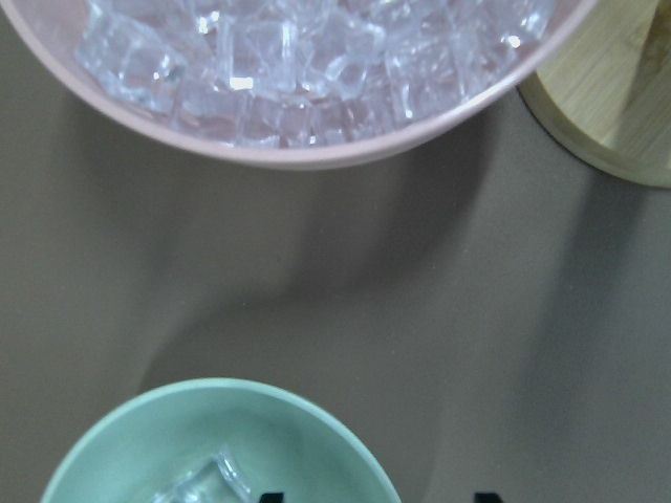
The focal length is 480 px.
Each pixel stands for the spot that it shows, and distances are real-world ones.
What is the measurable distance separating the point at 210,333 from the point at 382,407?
0.282 ft

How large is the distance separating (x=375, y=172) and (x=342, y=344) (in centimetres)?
8.1

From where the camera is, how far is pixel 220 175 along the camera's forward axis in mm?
233

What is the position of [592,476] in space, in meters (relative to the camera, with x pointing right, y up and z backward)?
(0.111, -0.098, -0.209)

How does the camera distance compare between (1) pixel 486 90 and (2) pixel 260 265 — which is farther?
(2) pixel 260 265

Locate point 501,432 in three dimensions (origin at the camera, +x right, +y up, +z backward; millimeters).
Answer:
(73, -80, -213)

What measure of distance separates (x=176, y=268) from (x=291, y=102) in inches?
4.17

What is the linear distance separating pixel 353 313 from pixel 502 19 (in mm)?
131

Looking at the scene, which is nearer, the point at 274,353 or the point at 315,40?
the point at 315,40

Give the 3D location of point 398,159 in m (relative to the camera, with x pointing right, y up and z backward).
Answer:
(0.029, 0.042, -0.227)

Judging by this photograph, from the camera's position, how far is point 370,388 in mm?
219

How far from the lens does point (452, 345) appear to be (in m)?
0.22

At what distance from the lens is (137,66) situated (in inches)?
6.22

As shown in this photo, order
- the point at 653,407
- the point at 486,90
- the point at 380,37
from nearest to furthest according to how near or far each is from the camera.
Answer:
the point at 486,90, the point at 380,37, the point at 653,407

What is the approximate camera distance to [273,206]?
229 mm

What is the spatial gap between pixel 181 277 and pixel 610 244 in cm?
19.7

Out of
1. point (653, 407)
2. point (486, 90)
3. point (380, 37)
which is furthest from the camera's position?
point (653, 407)

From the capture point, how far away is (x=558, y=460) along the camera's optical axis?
21.1 centimetres

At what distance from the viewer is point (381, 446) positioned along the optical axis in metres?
0.22

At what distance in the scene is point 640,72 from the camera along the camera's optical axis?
0.21 m

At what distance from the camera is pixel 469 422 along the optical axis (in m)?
0.21

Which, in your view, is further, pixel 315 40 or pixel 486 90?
pixel 315 40

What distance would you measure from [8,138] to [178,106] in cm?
14.0
